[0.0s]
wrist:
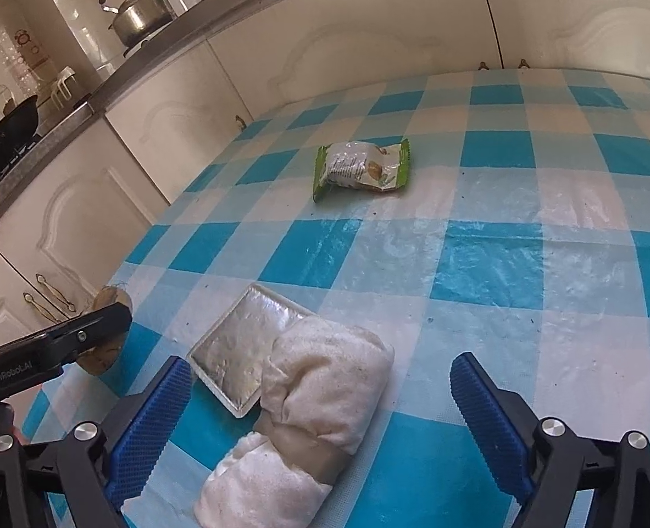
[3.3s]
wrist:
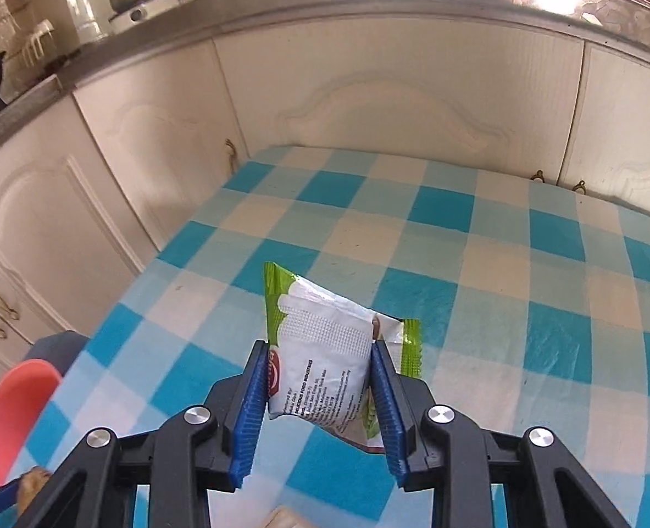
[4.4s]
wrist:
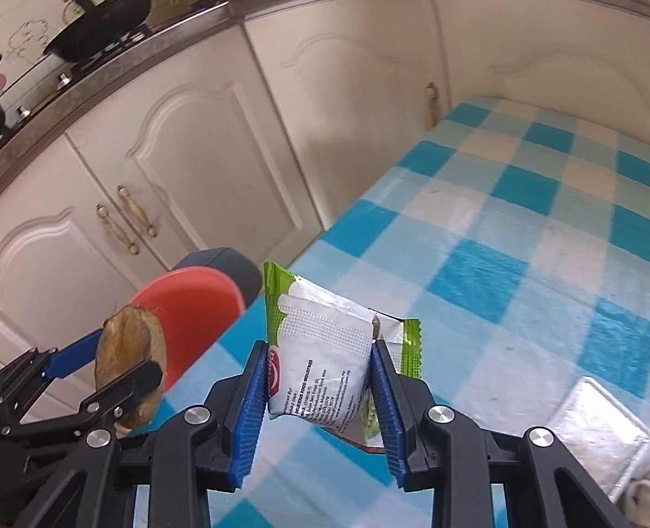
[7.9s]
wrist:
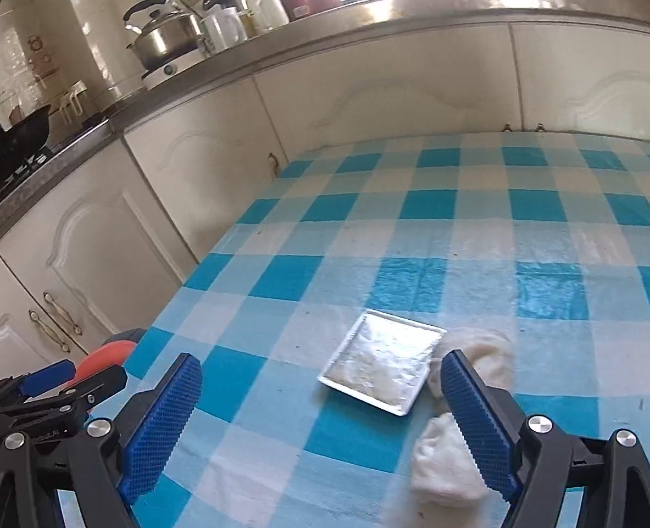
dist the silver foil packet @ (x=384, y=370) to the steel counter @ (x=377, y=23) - 41.8 centimetres
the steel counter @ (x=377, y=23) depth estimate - 36.1 centimetres
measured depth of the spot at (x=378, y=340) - 21.0 centimetres
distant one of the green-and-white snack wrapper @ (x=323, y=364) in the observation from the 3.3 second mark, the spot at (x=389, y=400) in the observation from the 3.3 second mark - the green-and-white snack wrapper @ (x=323, y=364) in the observation from the 3.3 second mark
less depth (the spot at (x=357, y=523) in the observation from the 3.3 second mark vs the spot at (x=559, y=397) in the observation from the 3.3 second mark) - the spot at (x=357, y=523) in the observation from the 3.3 second mark
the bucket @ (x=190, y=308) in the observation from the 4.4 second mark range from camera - 46.4 centimetres
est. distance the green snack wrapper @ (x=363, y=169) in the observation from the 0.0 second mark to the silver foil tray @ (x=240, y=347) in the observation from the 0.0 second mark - 14.5 centimetres
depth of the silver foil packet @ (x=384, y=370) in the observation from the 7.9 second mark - 19.2 centimetres
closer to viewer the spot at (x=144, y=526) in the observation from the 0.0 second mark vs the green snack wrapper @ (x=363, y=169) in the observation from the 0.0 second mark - the spot at (x=144, y=526) in the observation from the 0.0 second mark
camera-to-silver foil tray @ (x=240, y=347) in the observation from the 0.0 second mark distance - 16.6 centimetres
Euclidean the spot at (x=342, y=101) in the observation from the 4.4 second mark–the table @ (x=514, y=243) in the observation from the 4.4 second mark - 47.4 centimetres
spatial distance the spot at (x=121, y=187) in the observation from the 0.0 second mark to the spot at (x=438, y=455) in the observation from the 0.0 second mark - 87.3 centimetres
